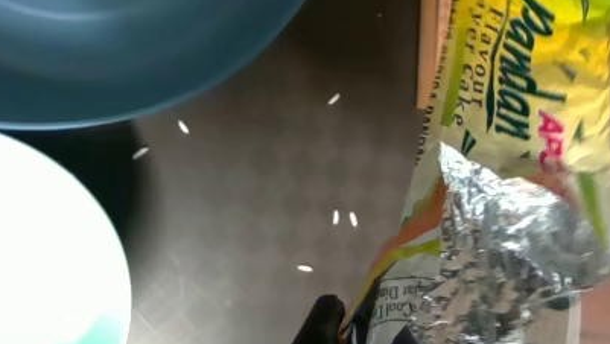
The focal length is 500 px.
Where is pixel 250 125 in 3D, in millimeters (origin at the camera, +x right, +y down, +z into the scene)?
(-24, -21, 222)

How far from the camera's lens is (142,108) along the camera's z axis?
16.5 cm

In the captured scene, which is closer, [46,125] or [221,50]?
[46,125]

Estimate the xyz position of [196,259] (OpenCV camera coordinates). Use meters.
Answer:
(-0.047, 0.038, 0.224)

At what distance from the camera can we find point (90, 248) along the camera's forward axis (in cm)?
20.1

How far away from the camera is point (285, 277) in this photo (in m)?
0.234

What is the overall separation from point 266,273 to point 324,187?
0.047 meters

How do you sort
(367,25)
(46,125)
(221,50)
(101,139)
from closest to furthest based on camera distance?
(46,125) → (221,50) → (101,139) → (367,25)

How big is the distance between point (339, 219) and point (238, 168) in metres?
0.054

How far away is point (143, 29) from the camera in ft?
0.671

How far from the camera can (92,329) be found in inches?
8.18

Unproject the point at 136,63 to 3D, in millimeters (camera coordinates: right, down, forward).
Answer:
(-64, -42, 194)

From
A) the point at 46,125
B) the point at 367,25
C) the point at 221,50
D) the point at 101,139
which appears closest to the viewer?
the point at 46,125

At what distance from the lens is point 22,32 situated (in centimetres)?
19.6

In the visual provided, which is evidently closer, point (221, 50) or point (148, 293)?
point (221, 50)

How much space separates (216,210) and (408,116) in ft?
0.332

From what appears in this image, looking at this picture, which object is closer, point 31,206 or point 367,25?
point 31,206

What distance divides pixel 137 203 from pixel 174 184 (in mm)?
16

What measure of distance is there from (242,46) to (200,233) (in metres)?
0.088

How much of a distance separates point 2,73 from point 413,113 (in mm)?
171

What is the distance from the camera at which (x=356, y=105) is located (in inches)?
9.18

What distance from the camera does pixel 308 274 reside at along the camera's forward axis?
237 mm

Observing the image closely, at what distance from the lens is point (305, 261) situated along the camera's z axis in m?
0.236
